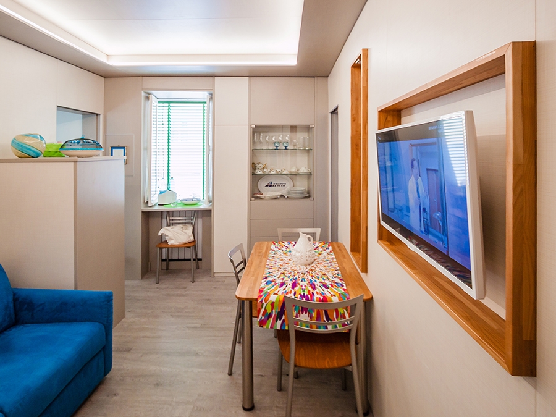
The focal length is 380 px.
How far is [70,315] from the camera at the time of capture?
250 centimetres

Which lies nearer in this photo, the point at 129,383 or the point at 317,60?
the point at 129,383

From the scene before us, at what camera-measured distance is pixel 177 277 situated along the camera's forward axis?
16.2 feet

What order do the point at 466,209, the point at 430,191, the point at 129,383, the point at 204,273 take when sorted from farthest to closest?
the point at 204,273
the point at 129,383
the point at 430,191
the point at 466,209

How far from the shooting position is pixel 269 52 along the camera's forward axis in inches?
167

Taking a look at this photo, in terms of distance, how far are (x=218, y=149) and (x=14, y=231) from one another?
2.49 m

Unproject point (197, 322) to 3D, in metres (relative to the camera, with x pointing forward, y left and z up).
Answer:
(3.52, 0.75, -1.06)

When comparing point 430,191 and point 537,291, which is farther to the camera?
point 430,191

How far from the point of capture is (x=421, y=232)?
4.26ft

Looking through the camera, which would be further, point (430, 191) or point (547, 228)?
point (430, 191)

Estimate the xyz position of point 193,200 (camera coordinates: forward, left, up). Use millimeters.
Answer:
(5133, 1154, 109)

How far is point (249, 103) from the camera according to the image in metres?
4.71

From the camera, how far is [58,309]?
2.50 meters

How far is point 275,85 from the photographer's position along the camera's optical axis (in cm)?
471

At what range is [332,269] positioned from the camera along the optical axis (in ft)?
8.82

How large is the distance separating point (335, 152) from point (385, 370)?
297 centimetres

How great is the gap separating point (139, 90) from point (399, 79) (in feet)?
12.7

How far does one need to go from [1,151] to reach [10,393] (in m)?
2.24

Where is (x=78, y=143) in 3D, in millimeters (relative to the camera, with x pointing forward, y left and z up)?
(2949, 1560, 506)

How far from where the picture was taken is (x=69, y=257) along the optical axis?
2.74 m

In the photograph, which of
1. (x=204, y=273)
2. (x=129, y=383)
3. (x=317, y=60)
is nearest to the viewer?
(x=129, y=383)

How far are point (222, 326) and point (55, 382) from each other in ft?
5.35

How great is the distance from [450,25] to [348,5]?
1563 millimetres
